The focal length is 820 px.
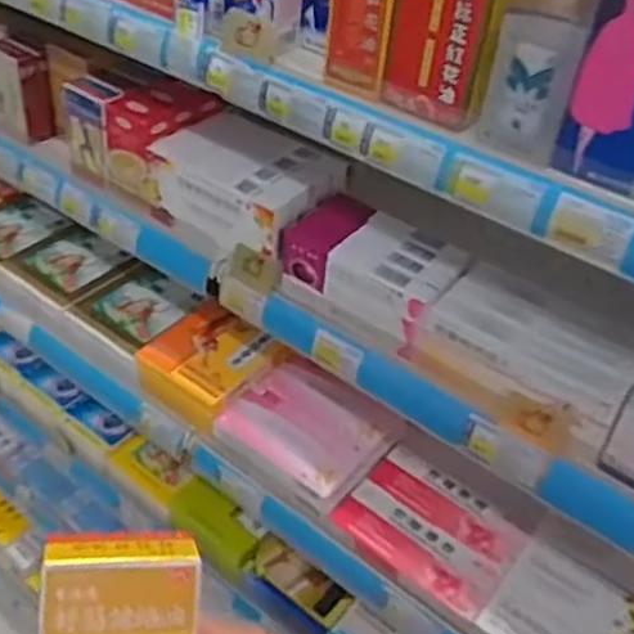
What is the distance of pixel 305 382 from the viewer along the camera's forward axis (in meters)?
0.920

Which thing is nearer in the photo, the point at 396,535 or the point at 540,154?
the point at 540,154

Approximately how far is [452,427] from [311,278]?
17.3cm

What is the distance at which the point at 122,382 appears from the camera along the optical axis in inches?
37.06

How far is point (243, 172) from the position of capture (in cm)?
76.0

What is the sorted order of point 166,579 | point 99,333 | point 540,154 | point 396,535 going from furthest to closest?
point 99,333
point 396,535
point 540,154
point 166,579

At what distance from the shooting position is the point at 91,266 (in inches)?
40.44

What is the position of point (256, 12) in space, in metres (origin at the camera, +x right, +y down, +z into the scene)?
(-0.047, -0.237, 0.618)

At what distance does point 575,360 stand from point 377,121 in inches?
9.20

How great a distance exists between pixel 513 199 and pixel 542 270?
0.217m

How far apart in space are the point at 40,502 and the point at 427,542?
28.54 inches

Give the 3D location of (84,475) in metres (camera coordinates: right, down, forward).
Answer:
(-0.320, 0.214, 1.133)

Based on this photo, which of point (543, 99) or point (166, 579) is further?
point (543, 99)

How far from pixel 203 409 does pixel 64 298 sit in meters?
0.248

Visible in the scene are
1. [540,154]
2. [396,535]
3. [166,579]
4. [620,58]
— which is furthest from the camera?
[396,535]

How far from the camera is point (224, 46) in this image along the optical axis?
0.653m

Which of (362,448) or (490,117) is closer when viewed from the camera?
(490,117)

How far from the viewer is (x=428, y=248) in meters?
0.729

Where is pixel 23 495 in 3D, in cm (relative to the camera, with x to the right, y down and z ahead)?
(-47.1, 28.3, 131.9)

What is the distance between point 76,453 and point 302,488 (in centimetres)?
42.9

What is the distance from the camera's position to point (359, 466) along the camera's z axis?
851 millimetres

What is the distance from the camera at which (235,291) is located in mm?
788

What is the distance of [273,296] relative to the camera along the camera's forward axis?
77.2 cm
